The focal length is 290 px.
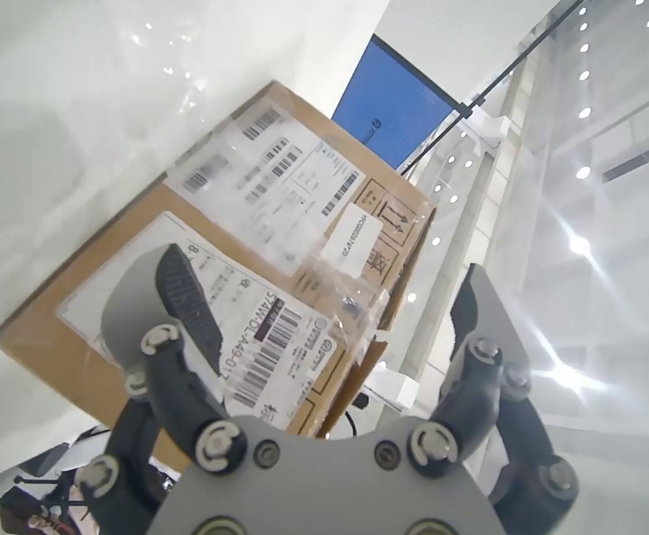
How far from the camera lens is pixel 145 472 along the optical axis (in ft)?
0.235

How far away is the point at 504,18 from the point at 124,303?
236.5cm

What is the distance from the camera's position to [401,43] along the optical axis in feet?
6.383

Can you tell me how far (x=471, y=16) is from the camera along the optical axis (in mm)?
1601

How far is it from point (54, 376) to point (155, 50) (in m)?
0.153

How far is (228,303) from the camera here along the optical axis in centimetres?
16.3

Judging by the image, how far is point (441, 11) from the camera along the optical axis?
166.3cm

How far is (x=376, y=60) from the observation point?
6.982ft

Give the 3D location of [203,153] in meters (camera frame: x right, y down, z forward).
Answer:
(-0.075, -0.071, 0.174)

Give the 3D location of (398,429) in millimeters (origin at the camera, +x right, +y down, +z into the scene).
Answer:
(16, 36, 63)

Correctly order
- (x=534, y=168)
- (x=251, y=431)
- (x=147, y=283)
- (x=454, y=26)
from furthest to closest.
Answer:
1. (x=534, y=168)
2. (x=454, y=26)
3. (x=147, y=283)
4. (x=251, y=431)

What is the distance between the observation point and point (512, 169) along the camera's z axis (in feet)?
18.960

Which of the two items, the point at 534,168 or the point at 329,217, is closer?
the point at 329,217

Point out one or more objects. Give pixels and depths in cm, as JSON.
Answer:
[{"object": "box", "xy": [56, 349], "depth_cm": 13.5}]

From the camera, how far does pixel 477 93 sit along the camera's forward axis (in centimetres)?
193.9

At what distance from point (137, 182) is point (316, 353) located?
138mm

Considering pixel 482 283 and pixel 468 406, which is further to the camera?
pixel 482 283

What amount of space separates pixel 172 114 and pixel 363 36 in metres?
0.303
